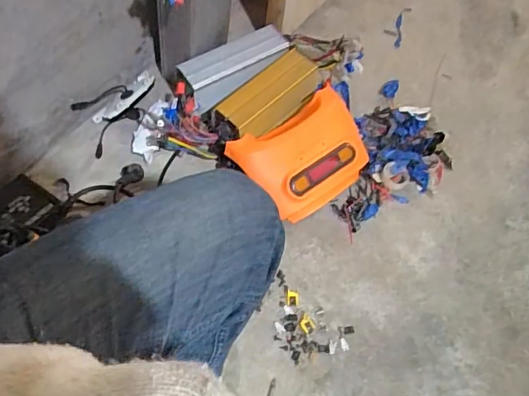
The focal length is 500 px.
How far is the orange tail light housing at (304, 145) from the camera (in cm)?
96.1
